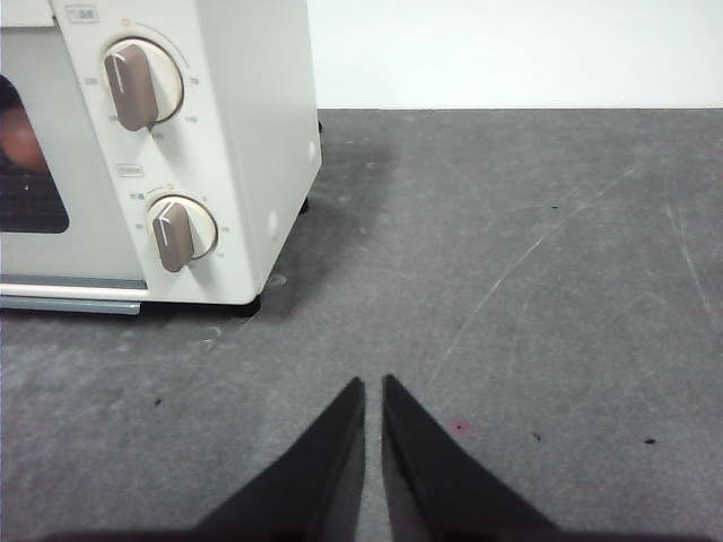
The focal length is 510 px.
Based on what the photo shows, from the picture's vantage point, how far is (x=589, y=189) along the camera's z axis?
1.550ft

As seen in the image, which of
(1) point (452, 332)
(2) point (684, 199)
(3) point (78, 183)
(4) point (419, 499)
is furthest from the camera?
(2) point (684, 199)

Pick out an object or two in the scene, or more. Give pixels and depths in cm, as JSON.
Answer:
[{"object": "oven", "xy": [254, 136], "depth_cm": 27.9}, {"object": "egg", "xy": [20, 138], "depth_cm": 25.6}]

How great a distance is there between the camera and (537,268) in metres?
0.366

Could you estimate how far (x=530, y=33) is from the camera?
0.626 meters

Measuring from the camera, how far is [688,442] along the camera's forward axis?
24.3cm

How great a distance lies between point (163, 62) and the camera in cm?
22.1

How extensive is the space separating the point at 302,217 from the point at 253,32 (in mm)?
189

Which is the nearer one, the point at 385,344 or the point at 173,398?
the point at 173,398

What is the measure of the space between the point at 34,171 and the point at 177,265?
9.0cm

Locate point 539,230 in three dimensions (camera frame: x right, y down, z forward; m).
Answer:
(0.136, -0.031, 0.412)

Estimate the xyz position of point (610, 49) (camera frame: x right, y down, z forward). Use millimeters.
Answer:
(293, -270, 625)

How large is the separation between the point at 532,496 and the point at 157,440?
0.583ft

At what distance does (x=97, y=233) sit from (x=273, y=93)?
0.129m

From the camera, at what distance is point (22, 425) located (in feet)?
0.855

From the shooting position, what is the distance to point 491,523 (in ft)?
0.216

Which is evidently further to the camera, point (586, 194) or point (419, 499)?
point (586, 194)

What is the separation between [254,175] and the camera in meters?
0.282
